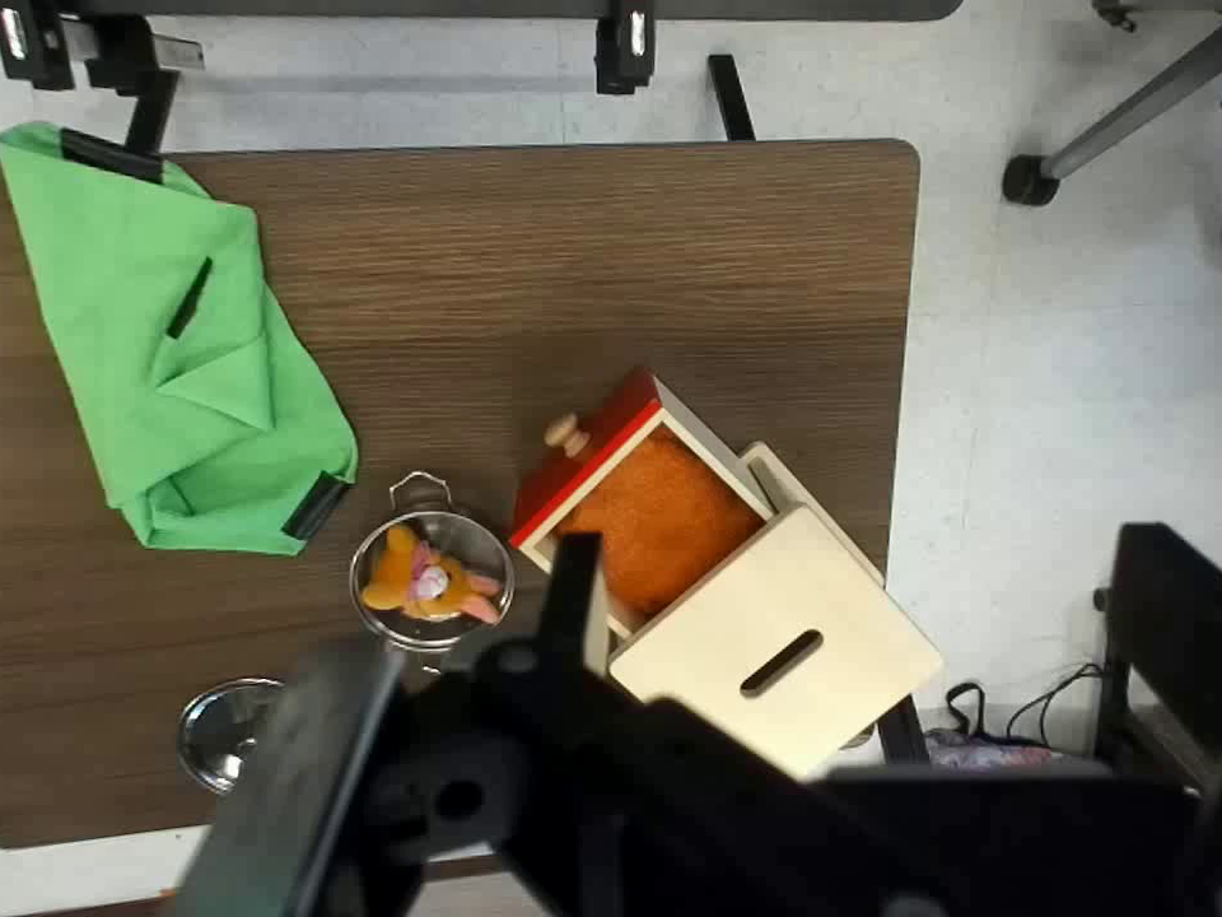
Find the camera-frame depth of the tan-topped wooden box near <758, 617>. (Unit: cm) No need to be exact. About 53 cm
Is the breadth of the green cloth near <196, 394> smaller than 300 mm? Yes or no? Yes
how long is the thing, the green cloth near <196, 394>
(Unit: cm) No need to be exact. About 24 cm
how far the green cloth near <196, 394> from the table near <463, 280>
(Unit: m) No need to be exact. About 0.16 m
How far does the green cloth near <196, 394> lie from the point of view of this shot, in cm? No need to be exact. About 52 cm
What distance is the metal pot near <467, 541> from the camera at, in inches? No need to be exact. About 23 in
